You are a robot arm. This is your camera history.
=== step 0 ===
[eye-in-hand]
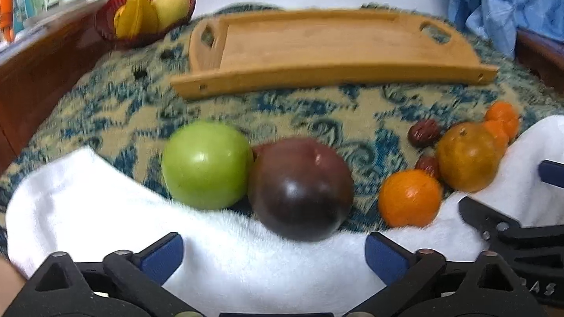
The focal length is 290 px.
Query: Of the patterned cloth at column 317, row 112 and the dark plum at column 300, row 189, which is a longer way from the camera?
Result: the patterned cloth
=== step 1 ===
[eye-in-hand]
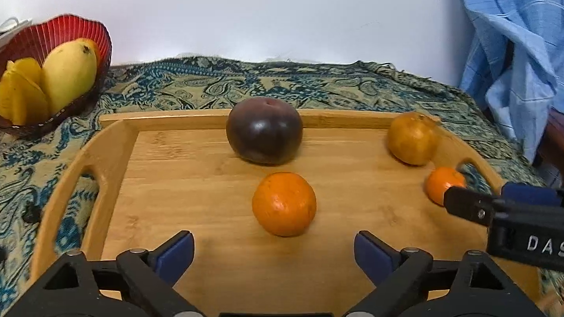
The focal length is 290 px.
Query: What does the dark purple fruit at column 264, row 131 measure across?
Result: ~2.5 inches
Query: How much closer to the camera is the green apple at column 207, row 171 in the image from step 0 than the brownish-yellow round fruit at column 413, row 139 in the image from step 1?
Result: 3.3 inches
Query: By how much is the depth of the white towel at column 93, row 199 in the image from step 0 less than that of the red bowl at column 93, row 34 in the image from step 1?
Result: 6.3 inches
